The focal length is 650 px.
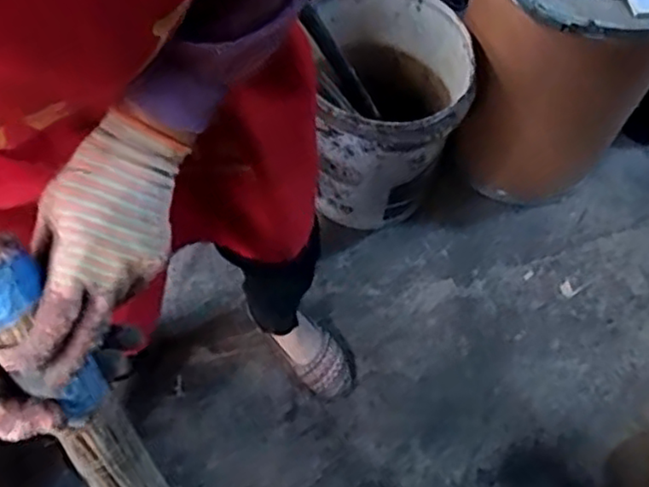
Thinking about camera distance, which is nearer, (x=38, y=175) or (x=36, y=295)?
(x=36, y=295)

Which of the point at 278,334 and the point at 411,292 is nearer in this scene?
the point at 278,334

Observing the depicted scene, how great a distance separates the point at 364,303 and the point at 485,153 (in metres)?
0.370

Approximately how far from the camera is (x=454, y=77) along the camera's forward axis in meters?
1.107

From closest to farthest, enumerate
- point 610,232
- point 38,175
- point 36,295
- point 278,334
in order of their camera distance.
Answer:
point 36,295
point 38,175
point 278,334
point 610,232

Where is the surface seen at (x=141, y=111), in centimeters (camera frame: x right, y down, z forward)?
(-11.0, -8.1, 39.3)

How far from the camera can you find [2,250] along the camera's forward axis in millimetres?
367

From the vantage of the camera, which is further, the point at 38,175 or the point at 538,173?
the point at 538,173

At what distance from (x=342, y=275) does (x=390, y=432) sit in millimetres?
285

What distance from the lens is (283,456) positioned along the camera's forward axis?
1082 mm

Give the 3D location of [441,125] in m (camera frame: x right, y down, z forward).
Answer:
(0.178, -0.181, 0.973)

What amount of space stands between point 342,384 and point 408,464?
16.2cm

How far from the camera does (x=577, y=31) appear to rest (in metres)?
0.892

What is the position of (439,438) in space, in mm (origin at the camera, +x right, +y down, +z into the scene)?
(190, 315, 1094)

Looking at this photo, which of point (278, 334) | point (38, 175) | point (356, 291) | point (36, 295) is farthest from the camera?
point (356, 291)

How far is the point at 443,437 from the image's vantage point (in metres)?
1.095

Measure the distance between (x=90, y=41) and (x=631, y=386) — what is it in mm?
1141

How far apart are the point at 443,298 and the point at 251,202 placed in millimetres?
653

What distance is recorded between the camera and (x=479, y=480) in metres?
1.070

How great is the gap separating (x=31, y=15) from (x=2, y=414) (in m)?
0.276

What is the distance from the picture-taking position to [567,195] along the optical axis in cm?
132.3

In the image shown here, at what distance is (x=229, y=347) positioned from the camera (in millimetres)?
1156

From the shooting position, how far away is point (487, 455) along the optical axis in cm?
108.7
